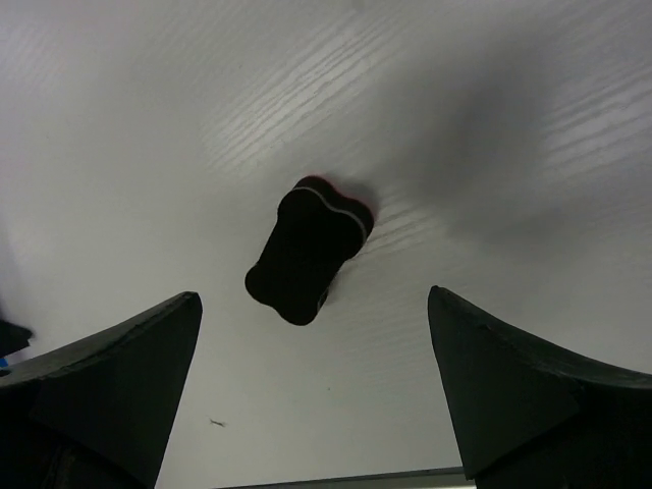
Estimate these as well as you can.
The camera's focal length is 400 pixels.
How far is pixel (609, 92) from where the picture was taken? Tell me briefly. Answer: Roughly 132 mm from the viewpoint.
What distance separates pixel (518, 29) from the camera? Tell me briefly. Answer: 131 mm.
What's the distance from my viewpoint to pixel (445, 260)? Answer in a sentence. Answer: It's roughly 179 mm from the lens.
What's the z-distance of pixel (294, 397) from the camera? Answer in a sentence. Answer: I'd estimate 258 mm.
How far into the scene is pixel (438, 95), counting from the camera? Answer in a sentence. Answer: It's roughly 148 mm from the lens.
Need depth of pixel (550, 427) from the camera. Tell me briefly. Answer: Around 68 mm.
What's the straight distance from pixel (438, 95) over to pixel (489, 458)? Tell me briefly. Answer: approx 119 mm
